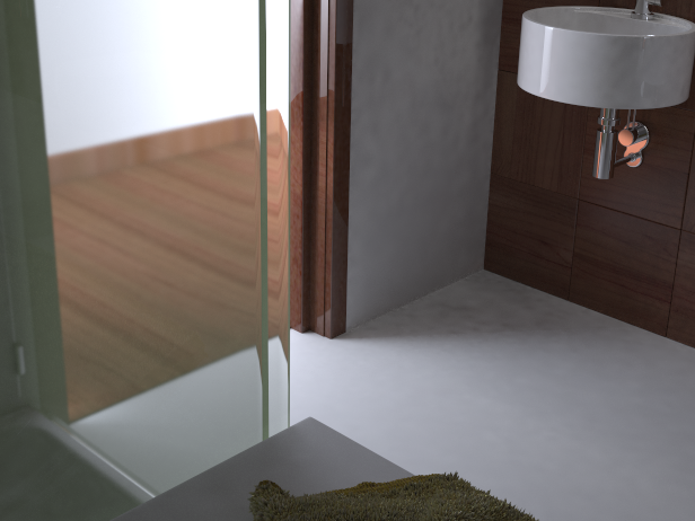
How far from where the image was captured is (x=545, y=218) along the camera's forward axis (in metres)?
2.88

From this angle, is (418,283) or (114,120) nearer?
(114,120)

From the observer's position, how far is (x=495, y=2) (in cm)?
276

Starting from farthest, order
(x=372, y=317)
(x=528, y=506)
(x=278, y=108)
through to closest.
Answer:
(x=372, y=317), (x=528, y=506), (x=278, y=108)

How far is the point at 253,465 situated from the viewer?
1.38 m

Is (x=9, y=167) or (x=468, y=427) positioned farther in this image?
(x=468, y=427)

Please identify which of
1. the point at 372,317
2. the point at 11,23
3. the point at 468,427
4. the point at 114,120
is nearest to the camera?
the point at 11,23

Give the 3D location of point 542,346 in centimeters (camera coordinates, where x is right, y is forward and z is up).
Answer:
(52, 265, -23)

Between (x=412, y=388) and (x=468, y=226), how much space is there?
0.71m

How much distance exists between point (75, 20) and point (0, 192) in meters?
0.19

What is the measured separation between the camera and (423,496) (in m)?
1.26

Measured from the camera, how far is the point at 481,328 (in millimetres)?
2742

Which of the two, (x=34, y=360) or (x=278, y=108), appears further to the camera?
(x=278, y=108)

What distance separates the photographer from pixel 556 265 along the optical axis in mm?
2903

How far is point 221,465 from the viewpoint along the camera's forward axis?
4.52 ft

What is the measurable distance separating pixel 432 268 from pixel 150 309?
1.75m

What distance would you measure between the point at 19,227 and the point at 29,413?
22 centimetres

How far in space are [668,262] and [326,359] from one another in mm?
943

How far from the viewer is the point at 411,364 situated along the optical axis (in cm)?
256

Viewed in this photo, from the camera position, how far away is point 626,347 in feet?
8.70

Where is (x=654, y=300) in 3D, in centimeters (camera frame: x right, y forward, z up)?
(84, 270, -11)

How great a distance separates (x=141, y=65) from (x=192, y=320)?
34 cm

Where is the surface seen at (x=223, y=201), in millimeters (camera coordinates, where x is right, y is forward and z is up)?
(-154, 1263, 75)
